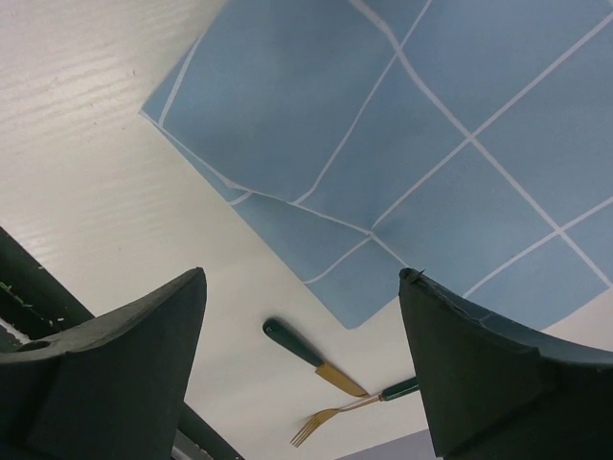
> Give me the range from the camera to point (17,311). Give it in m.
0.230 meters or so.
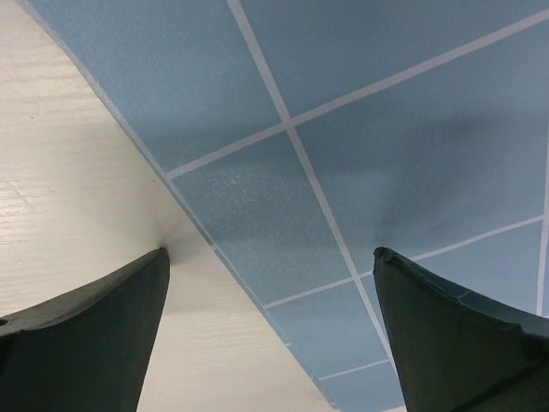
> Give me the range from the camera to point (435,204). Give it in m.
0.140 meters or so.
